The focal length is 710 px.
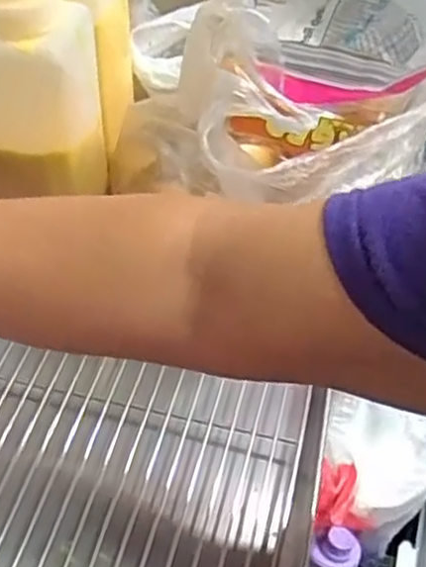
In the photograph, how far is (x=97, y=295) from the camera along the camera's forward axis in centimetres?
32.5

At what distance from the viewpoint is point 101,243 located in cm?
31.8

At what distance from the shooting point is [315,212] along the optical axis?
0.294 metres

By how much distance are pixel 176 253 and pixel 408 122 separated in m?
0.207

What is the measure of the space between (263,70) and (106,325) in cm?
18.7

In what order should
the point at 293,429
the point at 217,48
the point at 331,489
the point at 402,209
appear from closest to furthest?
the point at 402,209, the point at 217,48, the point at 293,429, the point at 331,489

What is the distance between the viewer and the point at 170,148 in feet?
1.594

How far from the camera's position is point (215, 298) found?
31.2 cm

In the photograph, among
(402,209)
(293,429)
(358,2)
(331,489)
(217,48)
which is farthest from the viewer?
(331,489)

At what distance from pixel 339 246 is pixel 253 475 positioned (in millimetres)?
234

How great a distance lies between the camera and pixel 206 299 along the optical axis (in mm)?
314

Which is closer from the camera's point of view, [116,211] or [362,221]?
[362,221]

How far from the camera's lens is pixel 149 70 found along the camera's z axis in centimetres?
61.2

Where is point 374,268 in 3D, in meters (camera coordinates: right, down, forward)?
(0.059, -0.006, 0.267)

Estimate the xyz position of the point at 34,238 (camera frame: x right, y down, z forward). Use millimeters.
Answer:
(-82, -21, 323)

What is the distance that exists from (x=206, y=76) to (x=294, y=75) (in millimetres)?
53

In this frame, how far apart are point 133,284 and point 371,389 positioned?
0.116 metres

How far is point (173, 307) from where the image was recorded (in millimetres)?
321

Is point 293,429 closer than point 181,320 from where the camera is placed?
No

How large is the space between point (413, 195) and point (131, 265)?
0.123m

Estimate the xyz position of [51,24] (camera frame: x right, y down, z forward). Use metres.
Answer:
(-0.103, -0.165, 0.443)

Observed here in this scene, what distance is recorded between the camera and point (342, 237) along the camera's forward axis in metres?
0.276
